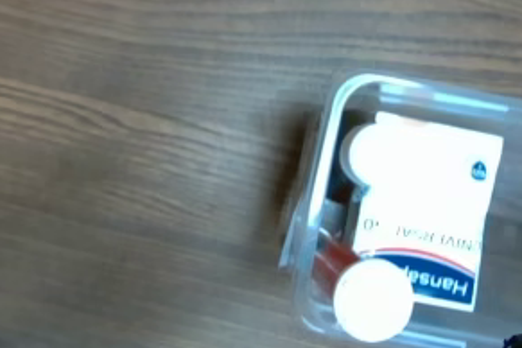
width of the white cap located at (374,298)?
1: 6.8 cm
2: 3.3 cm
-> 2
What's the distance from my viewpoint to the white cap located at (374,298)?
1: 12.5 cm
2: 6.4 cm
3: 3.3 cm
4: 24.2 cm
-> 4
